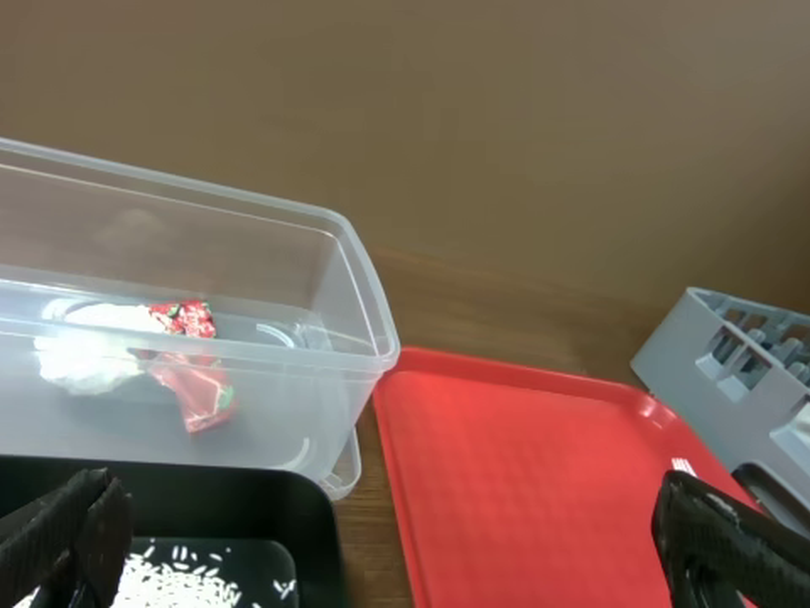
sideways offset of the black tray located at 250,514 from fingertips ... Left by 2.7 in
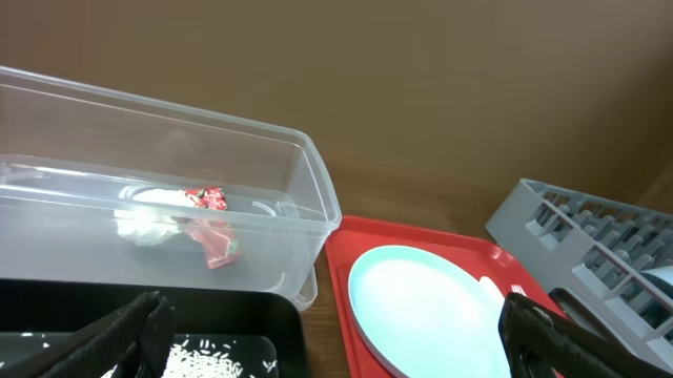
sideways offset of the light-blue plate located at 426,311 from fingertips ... Right by 3.7 in
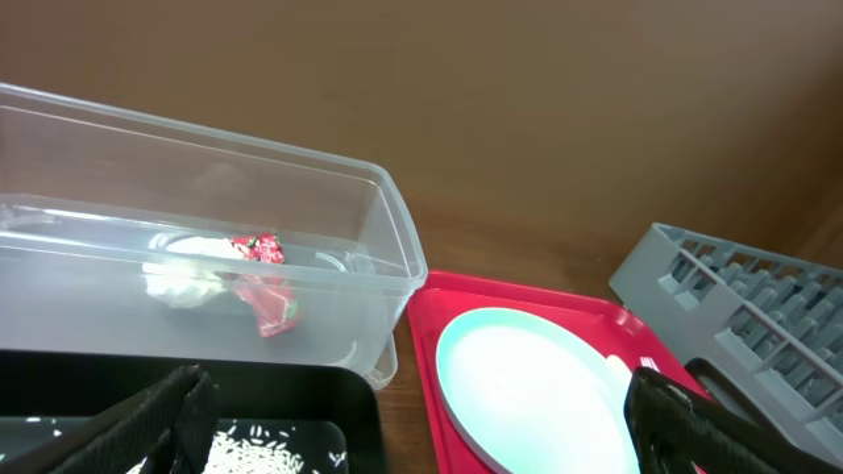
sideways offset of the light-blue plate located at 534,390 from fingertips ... Right by 3.7 in
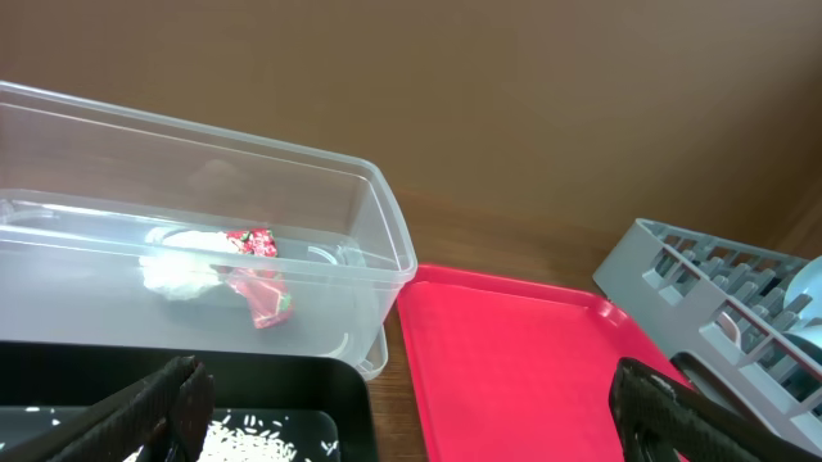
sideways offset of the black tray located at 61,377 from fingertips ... Left by 7.3 in
